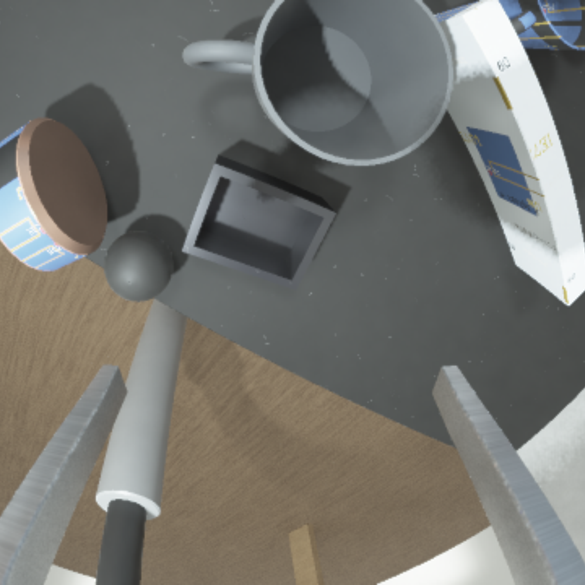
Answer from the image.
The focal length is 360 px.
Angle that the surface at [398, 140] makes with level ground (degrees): 89°
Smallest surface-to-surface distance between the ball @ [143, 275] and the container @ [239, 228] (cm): 1.3 centimeters
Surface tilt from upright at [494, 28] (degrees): 90°
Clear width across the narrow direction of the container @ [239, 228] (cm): 4.5 centimeters
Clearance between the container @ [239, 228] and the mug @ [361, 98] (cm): 2.9 centimeters
